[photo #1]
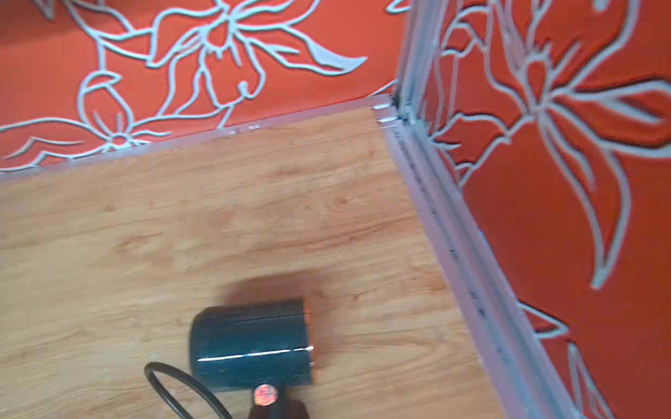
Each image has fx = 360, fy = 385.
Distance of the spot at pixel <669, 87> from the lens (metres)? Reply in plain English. 0.256 m from the camera.
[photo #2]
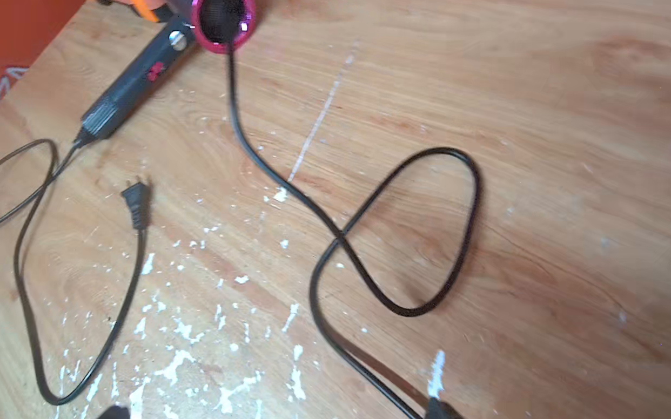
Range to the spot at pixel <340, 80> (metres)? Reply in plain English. Looks like 0.358 m.
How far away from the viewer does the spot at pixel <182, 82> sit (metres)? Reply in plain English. Depth: 0.420 m.
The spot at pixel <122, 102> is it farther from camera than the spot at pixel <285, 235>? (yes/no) yes
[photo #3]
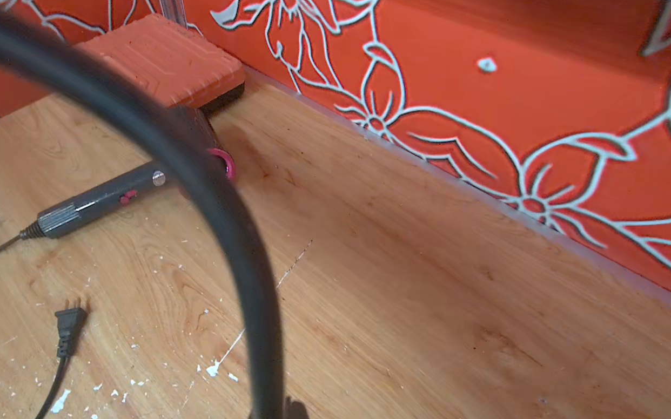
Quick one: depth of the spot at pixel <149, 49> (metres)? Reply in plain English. About 0.576 m from the camera.
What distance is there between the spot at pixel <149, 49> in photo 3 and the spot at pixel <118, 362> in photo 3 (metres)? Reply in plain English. Approximately 0.479 m.
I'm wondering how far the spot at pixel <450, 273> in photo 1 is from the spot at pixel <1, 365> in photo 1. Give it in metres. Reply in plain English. Straight line: 0.511 m.
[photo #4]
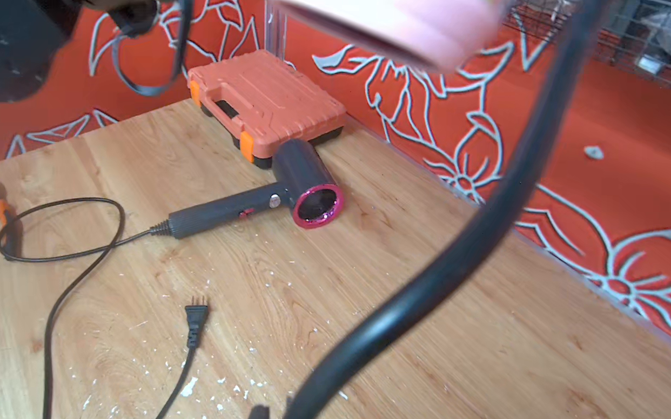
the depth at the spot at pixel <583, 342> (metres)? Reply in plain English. 0.476 m, roughly.
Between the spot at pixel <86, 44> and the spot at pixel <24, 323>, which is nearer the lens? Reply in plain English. The spot at pixel <24, 323>, I think.
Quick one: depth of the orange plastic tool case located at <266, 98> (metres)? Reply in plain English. Close to 0.637 m.
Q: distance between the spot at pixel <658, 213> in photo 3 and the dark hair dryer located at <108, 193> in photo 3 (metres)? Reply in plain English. Roughly 0.597 m.
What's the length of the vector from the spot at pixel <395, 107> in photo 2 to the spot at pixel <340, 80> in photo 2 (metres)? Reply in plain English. About 0.065 m, straight-line.
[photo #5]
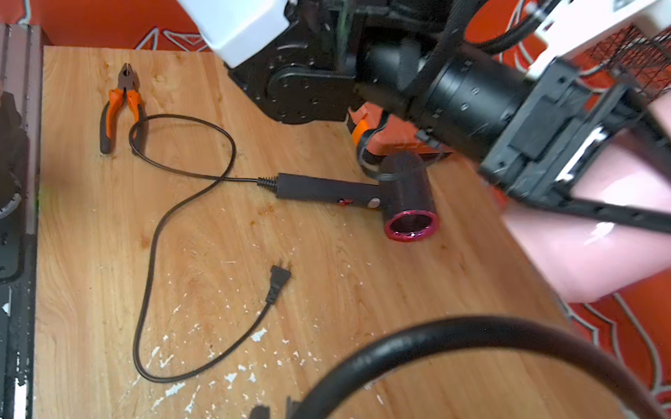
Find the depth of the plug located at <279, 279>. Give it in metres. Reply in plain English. Somewhere near 0.450 m.
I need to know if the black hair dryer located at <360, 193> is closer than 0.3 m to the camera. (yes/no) no
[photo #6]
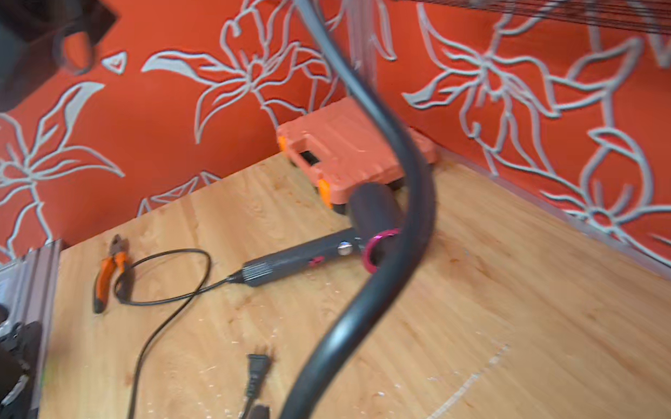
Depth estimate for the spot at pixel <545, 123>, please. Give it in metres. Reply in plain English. The camera is 0.548 m from the spot at pixel <545, 123>.
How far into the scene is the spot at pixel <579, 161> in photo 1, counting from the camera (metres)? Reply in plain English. Close to 0.331 m.
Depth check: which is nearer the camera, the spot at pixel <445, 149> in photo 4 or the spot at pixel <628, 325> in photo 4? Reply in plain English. That would be the spot at pixel <628, 325> in photo 4.
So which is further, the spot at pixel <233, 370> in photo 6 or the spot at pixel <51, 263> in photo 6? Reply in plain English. The spot at pixel <51, 263> in photo 6.
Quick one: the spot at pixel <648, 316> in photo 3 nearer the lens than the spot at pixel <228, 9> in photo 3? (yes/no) yes
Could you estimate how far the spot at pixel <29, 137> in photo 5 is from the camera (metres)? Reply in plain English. It's 0.427 m away.
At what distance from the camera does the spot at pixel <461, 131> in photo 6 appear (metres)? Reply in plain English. 0.686 m or so.
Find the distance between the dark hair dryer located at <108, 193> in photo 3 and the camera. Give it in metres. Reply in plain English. Roughly 0.405 m.
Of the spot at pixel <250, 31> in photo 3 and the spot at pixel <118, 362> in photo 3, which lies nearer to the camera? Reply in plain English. The spot at pixel <118, 362> in photo 3 is nearer.
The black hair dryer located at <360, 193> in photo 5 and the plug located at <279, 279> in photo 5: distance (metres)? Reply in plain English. Estimated: 0.173 m.
